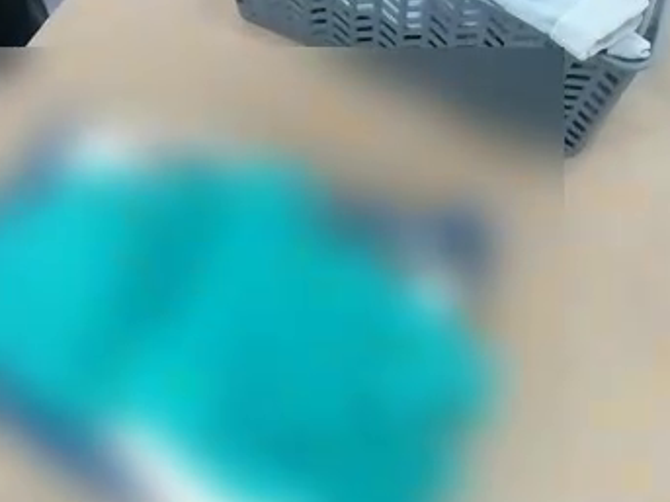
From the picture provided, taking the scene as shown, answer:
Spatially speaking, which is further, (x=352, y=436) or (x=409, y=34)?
(x=409, y=34)

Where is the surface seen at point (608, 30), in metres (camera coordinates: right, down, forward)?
(0.145, -0.118, 0.343)

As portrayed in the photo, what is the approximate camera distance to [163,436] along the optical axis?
0.091 meters

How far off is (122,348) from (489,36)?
359 mm

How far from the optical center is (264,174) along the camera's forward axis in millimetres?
98

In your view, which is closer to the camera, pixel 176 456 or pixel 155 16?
pixel 176 456

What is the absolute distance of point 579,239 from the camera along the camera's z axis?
1.503ft

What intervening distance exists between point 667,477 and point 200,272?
0.408 m

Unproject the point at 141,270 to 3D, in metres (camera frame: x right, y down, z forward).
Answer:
(-0.027, 0.002, 0.095)

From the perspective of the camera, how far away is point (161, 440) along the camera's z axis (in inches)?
3.59

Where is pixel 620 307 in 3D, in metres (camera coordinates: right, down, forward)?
(0.189, 0.033, 0.442)

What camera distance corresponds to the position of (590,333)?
43.5 cm

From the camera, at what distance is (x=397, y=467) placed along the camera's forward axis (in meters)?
0.091

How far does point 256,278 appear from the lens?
96 millimetres

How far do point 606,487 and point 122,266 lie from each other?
391 millimetres

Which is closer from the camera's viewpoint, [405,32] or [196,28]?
[405,32]

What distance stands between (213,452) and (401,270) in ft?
0.116

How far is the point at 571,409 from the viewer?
1.368ft

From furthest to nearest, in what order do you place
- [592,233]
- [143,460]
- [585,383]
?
1. [592,233]
2. [585,383]
3. [143,460]

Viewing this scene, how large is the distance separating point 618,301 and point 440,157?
0.387m

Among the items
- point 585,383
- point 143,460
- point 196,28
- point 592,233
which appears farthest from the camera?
point 196,28

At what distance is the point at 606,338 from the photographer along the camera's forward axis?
0.434m

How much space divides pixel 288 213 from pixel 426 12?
35.1 centimetres
